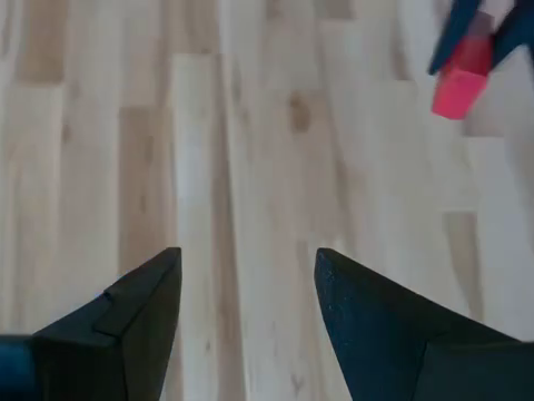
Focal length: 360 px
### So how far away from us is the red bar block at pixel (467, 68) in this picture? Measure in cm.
16.5 cm

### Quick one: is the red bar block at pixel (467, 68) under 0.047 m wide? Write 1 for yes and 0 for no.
1

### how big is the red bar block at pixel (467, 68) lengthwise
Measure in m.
0.049 m

